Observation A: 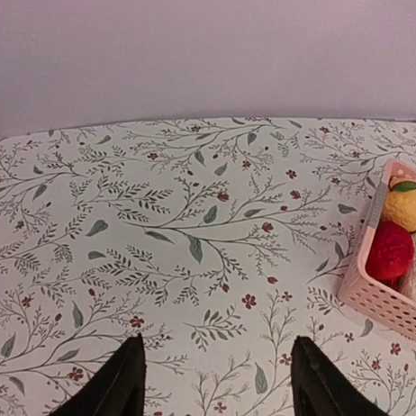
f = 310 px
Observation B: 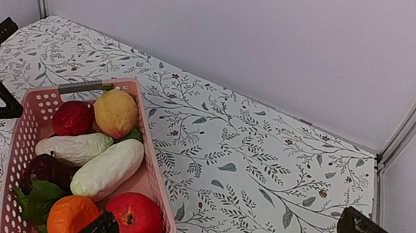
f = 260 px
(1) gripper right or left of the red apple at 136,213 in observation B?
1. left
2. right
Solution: 2.
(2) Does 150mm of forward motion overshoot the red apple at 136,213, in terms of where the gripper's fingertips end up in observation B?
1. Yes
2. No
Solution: 1.
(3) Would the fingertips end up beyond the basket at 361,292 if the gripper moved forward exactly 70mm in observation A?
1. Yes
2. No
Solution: 2.
